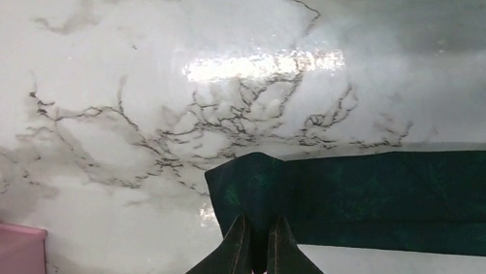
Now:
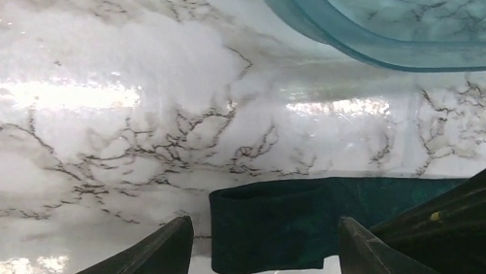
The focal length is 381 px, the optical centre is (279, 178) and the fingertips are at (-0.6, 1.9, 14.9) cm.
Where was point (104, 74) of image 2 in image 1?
[170, 51]
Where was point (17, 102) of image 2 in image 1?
[110, 87]
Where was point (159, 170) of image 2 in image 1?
[226, 144]
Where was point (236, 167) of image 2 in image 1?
[306, 139]
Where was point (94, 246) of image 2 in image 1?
[177, 214]
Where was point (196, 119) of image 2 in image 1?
[259, 88]
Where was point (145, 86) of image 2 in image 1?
[208, 58]
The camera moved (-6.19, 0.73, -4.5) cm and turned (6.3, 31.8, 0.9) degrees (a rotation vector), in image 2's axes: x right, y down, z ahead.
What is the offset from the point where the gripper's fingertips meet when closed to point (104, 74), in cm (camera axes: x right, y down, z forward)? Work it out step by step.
Same point in image 1: (170, 51)
Lens distortion: small
Without the rotation = (170, 51) rotated by (-6.3, -31.8, -0.9) degrees = (-131, 59)
Parallax in x = -131 − 104 = -235 px
Pixels from centre = -131 − 279 = -410 px
Depth = (focal length × move right − pixels from centre × move ahead) ÷ parallax = (381 × (-6.19) − (-410) × (-4.5)) ÷ (-235) = (-2358.39 − 1845) ÷ (-235) = -4203.39 ÷ (-235) = 17.9 cm
Right of the camera = (x − centre x) × depth ÷ focal length = (104 − 279) × 17.9 ÷ 381 = -8.2 cm
Down from the camera = (y − centre y) × depth ÷ focal length = (74 − 178) × 17.9 ÷ 381 = -4.9 cm
Offset = (right, down, depth) − fingertips = (-8.2, -4.9, 17.9) − (-0.6, 1.9, 14.9) = (-7.6, -6.8, 3.0) cm
Between the fingers? no
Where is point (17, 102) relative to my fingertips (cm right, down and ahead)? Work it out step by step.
Same point in image 1: (110, 87)
Lens distortion: small
Without the rotation = (110, 87) rotated by (-6.3, -31.8, -0.9) degrees = (-269, 97)
Parallax in x = -269 − 17 = -286 px
Pixels from centre = -269 − 279 = -548 px
Depth = (focal length × move right − pixels from centre × move ahead) ÷ parallax = (381 × (-6.19) − (-548) × (-4.5)) ÷ (-286) = (-2358.39 − 2466) ÷ (-286) = -4824.39 ÷ (-286) = 16.9 cm
Right of the camera = (x − centre x) × depth ÷ focal length = (17 − 279) × 16.9 ÷ 381 = -11.6 cm
Down from the camera = (y − centre y) × depth ÷ focal length = (102 − 178) × 16.9 ÷ 381 = -3.4 cm
Offset = (right, down, depth) − fingertips = (-11.6, -3.4, 16.9) − (-0.6, 1.9, 14.9) = (-11.0, -5.3, 2.0) cm
Between the fingers? no
